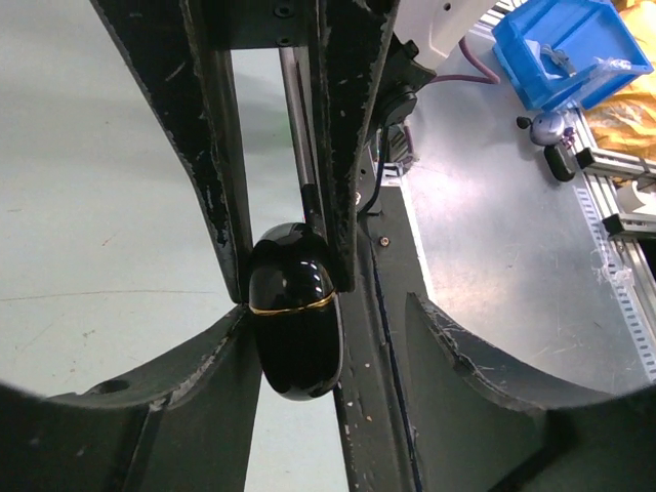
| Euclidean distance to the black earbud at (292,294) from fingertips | 46mm |
